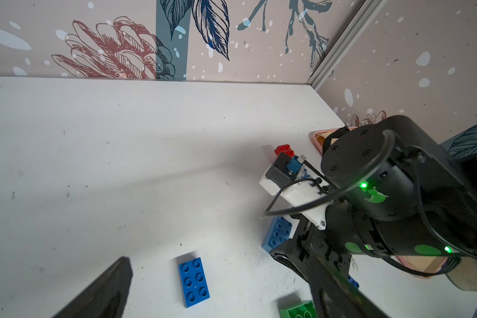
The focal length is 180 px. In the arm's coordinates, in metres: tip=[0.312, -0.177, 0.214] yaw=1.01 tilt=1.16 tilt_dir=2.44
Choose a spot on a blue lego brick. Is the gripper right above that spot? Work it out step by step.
Blue lego brick: pixel (195, 291)
Spot straight below the gripper: (172, 295)
Offset right in the picture ≈ 0.028 m
Offset up in the picture ≈ 0.003 m
Picture right, in the arm's axes = (cos(yaw), sin(yaw)) = (cos(1.01), sin(1.01)) = (0.532, 0.847)
Picture up, in the arm's axes = (-sin(yaw), cos(yaw)) = (-0.847, 0.532)
Move = offset right * picture right + offset up * picture up = 0.028 * (0.532, 0.847) + 0.003 * (-0.847, 0.532) = (0.012, 0.025) m
Goal = tip + move = (0.312, -0.177) + (0.012, 0.025) = (0.324, -0.152) m
Length of the move = sqrt(0.012^2 + 0.025^2) = 0.028 m
Lined up (within 0.02 m)? 0.028 >= 0.02, so no
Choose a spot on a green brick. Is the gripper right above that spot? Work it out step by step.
Green brick: pixel (298, 315)
Spot straight below the gripper: (172, 295)
Offset right in the picture ≈ 0.178 m
Offset up in the picture ≈ -0.020 m
Picture right, in the arm's axes = (cos(yaw), sin(yaw)) = (cos(1.01), sin(1.01)) = (0.532, 0.847)
Picture up, in the arm's axes = (-sin(yaw), cos(yaw)) = (-0.847, 0.532)
Move = offset right * picture right + offset up * picture up = 0.178 * (0.532, 0.847) + (-0.020) * (-0.847, 0.532) = (0.112, 0.140) m
Goal = tip + move = (0.312, -0.177) + (0.112, 0.140) = (0.424, -0.037) m
Length of the move = sqrt(0.112^2 + 0.140^2) = 0.179 m
Lined up (within 0.02 m)? 0.179 >= 0.02, so no
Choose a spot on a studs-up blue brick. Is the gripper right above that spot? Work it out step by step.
Studs-up blue brick: pixel (280, 226)
Spot straight below the gripper: (172, 295)
Offset right in the picture ≈ 0.172 m
Offset up in the picture ≈ 0.094 m
Picture right, in the arm's axes = (cos(yaw), sin(yaw)) = (cos(1.01), sin(1.01)) = (0.532, 0.847)
Picture up, in the arm's axes = (-sin(yaw), cos(yaw)) = (-0.847, 0.532)
Move = offset right * picture right + offset up * picture up = 0.172 * (0.532, 0.847) + 0.094 * (-0.847, 0.532) = (0.012, 0.196) m
Goal = tip + move = (0.312, -0.177) + (0.012, 0.196) = (0.324, 0.019) m
Length of the move = sqrt(0.012^2 + 0.196^2) = 0.196 m
Lined up (within 0.02 m)? 0.196 >= 0.02, so no
